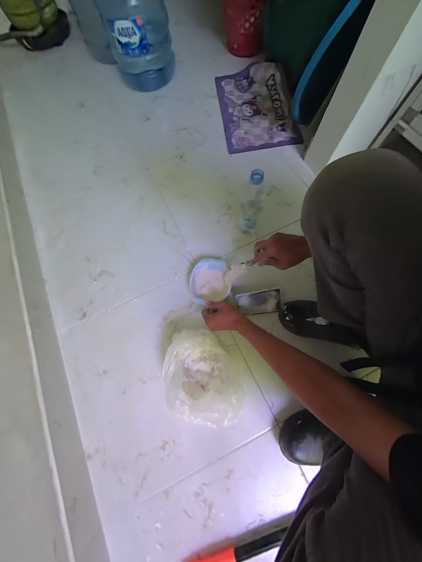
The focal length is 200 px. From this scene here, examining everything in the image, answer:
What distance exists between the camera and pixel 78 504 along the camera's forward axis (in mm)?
454

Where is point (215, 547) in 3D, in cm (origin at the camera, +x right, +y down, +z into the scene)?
(0.9, 60.1, 45.6)

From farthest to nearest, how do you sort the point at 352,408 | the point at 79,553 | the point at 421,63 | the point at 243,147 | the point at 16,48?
the point at 16,48 → the point at 243,147 → the point at 421,63 → the point at 79,553 → the point at 352,408

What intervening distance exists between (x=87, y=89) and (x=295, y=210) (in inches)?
44.53

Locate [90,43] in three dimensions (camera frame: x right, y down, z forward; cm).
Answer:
(-59.1, -116.1, 98.9)

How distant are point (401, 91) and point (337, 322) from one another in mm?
642

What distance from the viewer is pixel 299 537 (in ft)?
0.685

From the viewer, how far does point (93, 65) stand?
103.0 cm

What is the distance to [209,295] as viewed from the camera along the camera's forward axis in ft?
2.067

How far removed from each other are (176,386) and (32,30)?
177.8 cm

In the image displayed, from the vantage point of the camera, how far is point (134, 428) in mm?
535

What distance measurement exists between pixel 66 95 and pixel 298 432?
1590mm

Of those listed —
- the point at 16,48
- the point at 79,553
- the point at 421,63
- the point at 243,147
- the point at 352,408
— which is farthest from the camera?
the point at 16,48

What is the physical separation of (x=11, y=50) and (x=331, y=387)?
1.965m

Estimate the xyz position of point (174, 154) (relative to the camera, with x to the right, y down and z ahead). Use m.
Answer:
(-0.148, -0.516, 0.828)

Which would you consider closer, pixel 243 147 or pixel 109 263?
pixel 109 263

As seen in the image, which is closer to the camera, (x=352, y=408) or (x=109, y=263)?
(x=352, y=408)

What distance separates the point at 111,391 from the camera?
1.863 feet

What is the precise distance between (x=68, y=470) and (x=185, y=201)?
32.63 inches

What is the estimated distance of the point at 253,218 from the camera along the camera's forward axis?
0.602 metres

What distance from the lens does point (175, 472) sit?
505mm

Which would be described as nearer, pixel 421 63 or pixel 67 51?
pixel 421 63

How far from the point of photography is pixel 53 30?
1026 millimetres
